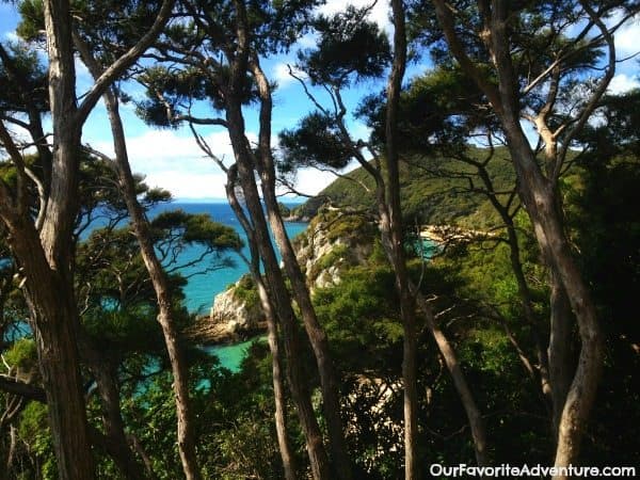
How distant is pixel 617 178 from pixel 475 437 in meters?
3.16

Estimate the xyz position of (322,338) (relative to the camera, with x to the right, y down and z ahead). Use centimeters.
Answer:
(2, 92, 420)

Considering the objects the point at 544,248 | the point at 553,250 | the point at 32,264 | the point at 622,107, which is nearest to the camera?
the point at 32,264

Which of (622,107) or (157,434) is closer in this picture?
(622,107)

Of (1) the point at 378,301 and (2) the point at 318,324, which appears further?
(1) the point at 378,301

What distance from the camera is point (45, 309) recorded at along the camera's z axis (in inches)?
76.1

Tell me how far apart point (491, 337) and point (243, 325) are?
13656 mm

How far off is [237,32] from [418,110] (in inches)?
85.6

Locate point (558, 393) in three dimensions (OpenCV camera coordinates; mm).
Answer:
(1686, 1082, 3199)

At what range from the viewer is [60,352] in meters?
1.98

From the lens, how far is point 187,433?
4.36 metres

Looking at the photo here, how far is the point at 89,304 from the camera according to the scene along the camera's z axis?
26.8 ft

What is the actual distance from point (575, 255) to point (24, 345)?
6.38m

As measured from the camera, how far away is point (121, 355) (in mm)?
5723

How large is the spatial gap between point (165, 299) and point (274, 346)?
119 centimetres

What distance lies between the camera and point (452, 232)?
537 cm

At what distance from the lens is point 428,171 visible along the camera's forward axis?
5109 millimetres

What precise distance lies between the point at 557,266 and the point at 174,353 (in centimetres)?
340

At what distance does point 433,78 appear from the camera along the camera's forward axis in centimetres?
505

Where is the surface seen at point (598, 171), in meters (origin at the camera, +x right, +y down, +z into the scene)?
(3.16, -0.78, 5.13)

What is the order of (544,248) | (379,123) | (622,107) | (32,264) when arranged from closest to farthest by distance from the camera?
(32,264) → (544,248) → (622,107) → (379,123)

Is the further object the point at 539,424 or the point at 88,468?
the point at 539,424

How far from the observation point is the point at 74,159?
224cm
